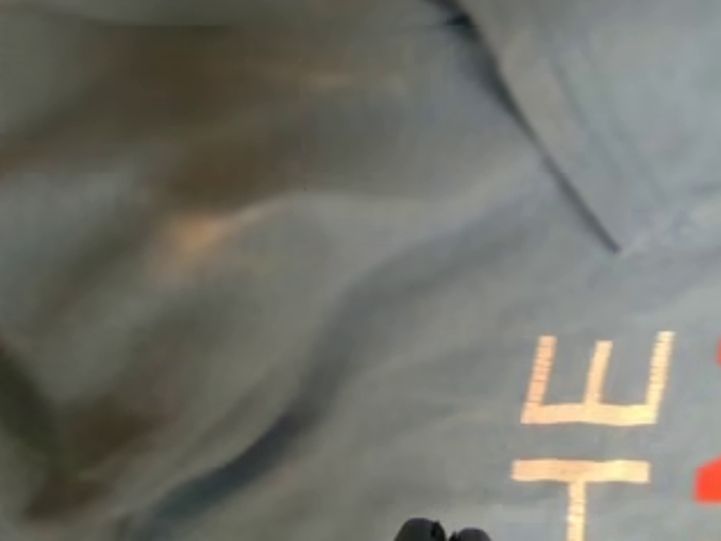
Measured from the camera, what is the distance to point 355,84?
0.145m

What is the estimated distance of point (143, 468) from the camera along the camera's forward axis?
0.163 m

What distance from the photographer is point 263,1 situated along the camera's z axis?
140 mm

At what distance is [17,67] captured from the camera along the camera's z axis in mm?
143

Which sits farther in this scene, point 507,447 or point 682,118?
point 507,447

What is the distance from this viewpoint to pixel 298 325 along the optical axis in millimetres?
157

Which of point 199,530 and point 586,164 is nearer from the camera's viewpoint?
point 586,164

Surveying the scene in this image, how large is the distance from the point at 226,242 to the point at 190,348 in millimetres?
24

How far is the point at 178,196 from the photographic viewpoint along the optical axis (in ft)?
0.489

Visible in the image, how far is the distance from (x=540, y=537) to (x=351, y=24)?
12.2 cm

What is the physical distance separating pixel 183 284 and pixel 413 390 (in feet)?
0.173

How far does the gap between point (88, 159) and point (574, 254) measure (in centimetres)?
9.7

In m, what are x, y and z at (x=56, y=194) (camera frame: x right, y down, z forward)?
(-0.056, -0.014, 0.147)

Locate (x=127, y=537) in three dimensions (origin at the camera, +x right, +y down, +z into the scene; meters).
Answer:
(-0.051, 0.059, 0.170)

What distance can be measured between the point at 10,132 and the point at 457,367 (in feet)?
0.320

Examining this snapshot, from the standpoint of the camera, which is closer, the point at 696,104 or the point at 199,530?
the point at 696,104

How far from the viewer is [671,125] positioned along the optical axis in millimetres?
145

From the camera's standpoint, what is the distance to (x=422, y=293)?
0.512 feet

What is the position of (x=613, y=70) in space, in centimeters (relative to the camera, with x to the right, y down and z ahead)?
(5.0, -3.9, 14.2)

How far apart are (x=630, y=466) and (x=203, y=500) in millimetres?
97

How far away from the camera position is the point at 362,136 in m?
0.146
